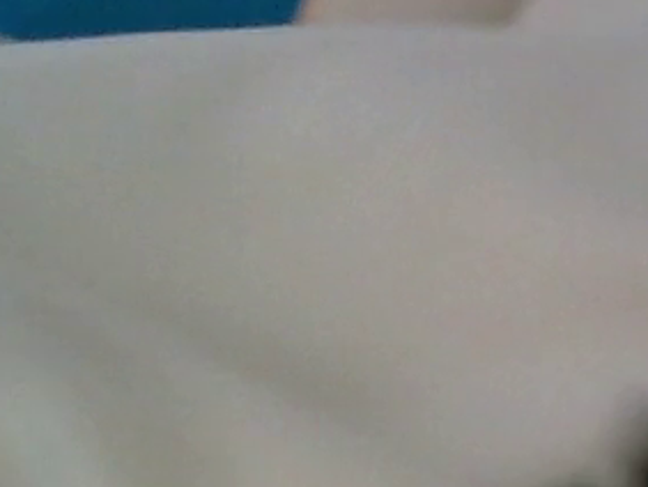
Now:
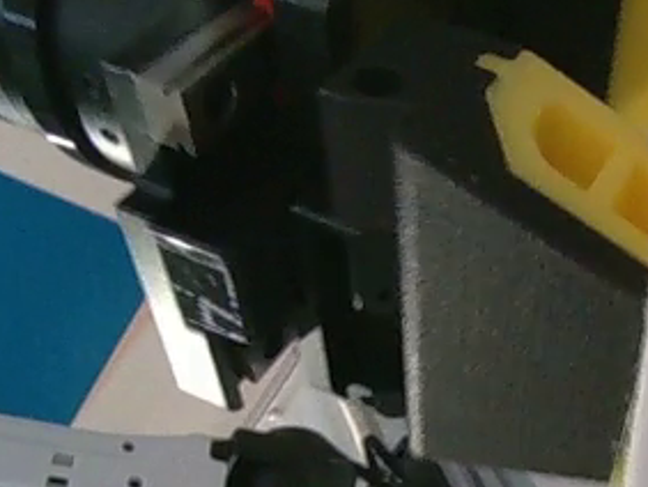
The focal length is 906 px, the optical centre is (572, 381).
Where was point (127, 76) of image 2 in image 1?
out of view
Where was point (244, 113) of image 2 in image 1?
out of view
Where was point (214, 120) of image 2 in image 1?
out of view
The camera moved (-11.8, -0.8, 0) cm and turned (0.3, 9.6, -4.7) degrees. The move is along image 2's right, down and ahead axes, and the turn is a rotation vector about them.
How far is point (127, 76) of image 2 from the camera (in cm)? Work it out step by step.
Same point in image 1: out of view, so can't triangulate
Estimated depth ≈ 10.7 cm
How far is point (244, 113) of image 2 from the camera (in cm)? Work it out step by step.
Same point in image 1: out of view, so can't triangulate
Estimated depth ≈ 11.6 cm
